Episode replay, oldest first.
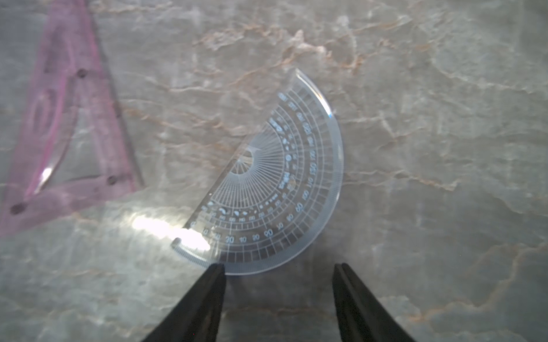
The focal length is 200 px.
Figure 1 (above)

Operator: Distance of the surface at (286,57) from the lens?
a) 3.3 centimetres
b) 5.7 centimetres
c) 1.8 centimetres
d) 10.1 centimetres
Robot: d
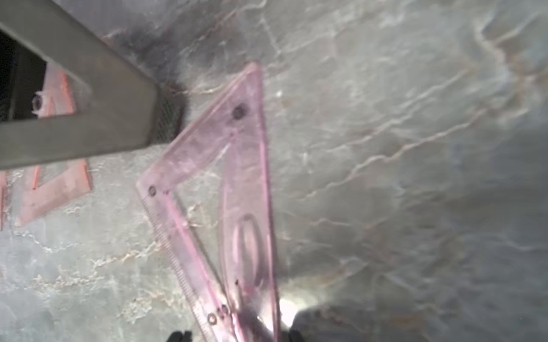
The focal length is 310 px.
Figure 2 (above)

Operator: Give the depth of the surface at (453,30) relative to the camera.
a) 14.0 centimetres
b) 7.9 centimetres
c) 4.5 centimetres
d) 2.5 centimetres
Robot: b
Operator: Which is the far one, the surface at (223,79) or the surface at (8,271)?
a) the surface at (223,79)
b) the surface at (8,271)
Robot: b
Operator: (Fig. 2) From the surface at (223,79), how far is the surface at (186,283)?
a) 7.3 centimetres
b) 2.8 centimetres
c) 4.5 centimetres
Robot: a
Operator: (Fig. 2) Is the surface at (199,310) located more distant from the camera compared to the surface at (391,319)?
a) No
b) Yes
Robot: b
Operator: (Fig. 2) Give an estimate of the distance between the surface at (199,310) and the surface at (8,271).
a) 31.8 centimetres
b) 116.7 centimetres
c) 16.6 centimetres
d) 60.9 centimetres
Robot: c
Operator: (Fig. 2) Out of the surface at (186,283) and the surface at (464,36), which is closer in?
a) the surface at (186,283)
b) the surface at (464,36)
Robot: b
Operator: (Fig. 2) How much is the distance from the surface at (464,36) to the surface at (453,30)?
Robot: 0.3 centimetres
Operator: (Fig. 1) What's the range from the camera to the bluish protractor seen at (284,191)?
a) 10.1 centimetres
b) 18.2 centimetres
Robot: a
